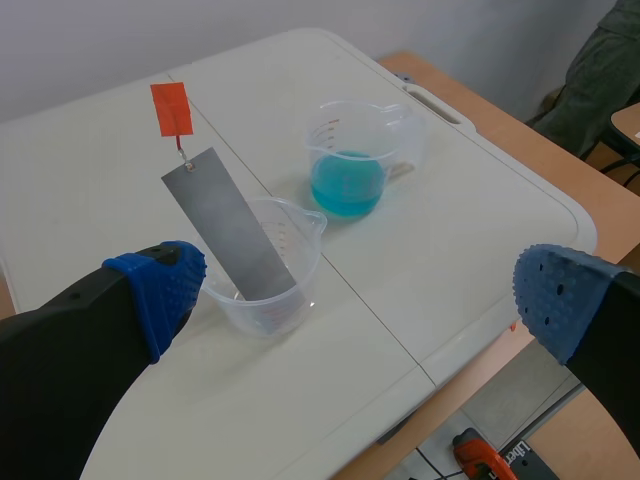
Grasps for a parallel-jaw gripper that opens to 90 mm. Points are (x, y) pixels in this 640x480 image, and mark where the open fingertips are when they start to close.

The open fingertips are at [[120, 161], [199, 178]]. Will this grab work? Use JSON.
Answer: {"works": false, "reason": "misses"}

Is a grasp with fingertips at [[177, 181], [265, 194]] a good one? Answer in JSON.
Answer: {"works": false, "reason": "misses"}

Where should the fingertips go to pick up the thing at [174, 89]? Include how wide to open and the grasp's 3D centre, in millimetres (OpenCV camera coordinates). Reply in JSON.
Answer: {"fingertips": [[144, 129], [219, 142]], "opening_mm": 48, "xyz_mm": [-84, -67, 232]}

